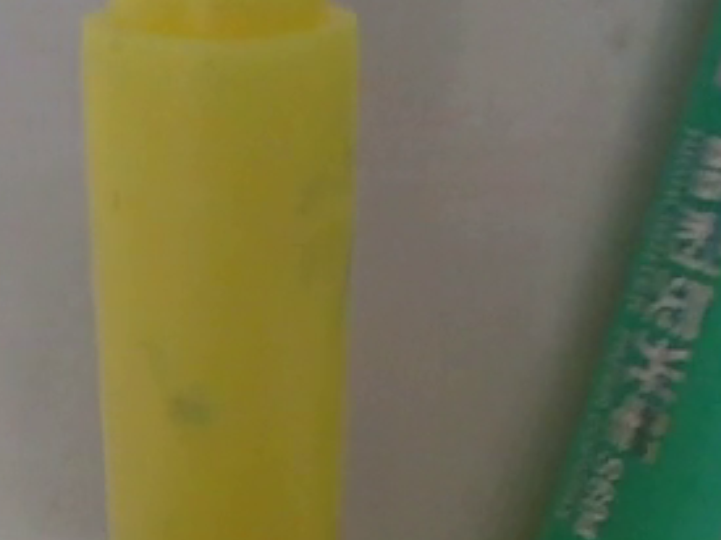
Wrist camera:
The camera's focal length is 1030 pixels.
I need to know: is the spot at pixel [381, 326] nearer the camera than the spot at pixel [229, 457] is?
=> no
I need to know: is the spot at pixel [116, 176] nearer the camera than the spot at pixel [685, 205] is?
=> yes
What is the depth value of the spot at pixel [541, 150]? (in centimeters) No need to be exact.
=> Around 9 cm.
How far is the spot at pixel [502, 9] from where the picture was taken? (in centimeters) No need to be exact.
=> 9 cm, roughly.
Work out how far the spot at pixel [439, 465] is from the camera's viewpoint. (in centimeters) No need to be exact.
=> Estimated at 10 cm.
